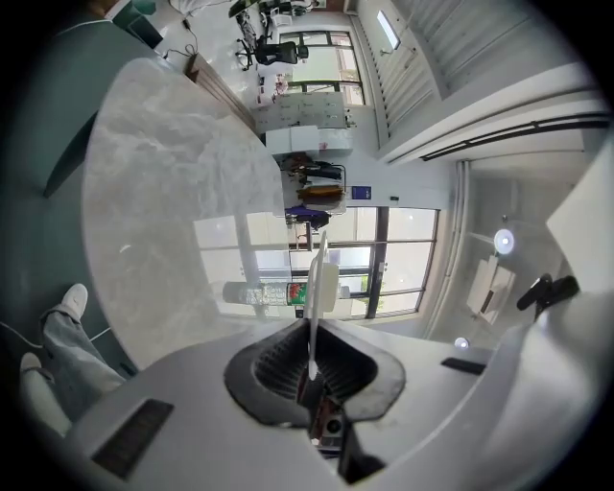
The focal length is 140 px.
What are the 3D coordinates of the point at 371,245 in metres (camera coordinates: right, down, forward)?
(1.644, -0.044, 3.603)

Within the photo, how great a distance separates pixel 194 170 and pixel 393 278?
4.583 m

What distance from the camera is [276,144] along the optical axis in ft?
7.945

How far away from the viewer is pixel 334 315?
3.959 metres

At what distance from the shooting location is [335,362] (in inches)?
2.93

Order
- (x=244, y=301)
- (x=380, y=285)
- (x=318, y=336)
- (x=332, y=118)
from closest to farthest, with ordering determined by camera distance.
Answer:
1. (x=318, y=336)
2. (x=244, y=301)
3. (x=332, y=118)
4. (x=380, y=285)

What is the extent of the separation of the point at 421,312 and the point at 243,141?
5691 millimetres

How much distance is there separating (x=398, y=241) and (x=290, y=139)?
3511mm

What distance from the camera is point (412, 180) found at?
113.33 inches

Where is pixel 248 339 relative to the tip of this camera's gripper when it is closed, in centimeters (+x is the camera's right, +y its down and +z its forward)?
(-4.2, -0.1, -3.9)

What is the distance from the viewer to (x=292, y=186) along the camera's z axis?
292.8cm

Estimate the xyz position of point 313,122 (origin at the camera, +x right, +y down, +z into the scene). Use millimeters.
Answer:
(90, -2464, 2344)

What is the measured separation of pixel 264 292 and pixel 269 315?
9.2cm

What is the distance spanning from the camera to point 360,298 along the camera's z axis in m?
3.860

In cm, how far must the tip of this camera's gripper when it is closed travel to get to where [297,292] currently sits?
25.7

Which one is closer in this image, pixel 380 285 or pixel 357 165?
pixel 357 165

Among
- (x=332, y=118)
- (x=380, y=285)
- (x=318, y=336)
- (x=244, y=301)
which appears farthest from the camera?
(x=380, y=285)

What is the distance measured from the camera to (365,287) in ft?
12.735

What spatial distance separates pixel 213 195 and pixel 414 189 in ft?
13.406

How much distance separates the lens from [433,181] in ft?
9.254

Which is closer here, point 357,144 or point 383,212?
point 357,144

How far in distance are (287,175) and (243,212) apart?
2.959 metres

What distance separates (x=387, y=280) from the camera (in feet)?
12.459

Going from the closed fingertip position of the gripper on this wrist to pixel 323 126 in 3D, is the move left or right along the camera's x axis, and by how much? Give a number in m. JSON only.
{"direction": "right", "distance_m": 0.290}

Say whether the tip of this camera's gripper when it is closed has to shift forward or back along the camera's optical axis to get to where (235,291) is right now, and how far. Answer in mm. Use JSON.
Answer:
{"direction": "forward", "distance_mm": 132}

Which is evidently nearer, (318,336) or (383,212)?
(318,336)

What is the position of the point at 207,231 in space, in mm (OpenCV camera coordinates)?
(-139, -21, 176)
